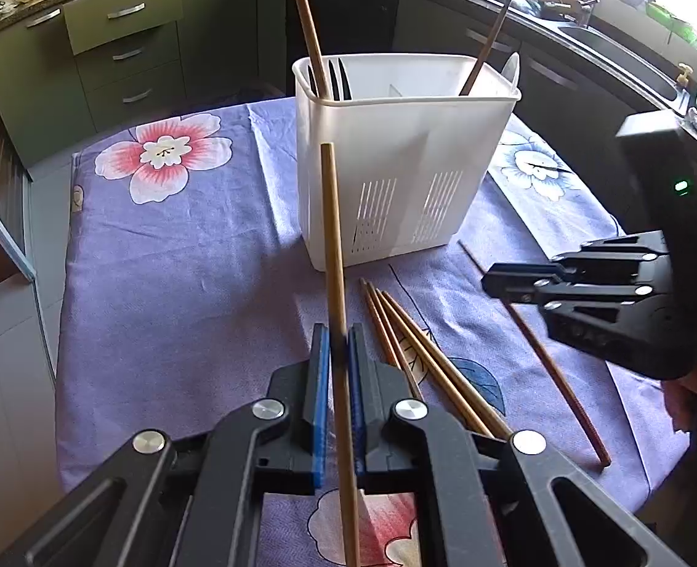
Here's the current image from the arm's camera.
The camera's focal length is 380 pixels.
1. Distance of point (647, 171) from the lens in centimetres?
11.0
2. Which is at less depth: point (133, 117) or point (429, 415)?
point (429, 415)
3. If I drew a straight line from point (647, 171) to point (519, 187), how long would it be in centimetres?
31.3
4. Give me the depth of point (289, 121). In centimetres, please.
42.7
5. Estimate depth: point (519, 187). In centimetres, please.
40.3
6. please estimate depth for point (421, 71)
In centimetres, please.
23.5
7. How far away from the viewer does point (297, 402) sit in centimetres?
8.9
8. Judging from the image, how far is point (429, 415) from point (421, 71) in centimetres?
23.9
